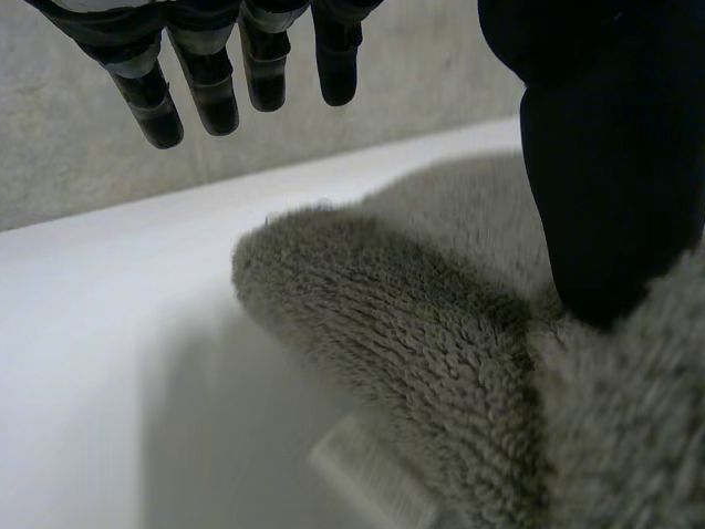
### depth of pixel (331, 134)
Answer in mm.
646 mm.

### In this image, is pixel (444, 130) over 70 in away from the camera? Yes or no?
No.

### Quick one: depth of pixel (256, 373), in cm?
27.7 cm.

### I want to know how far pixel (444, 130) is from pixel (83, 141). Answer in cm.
52.6 cm.

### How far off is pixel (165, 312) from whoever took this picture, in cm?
32.8 cm.

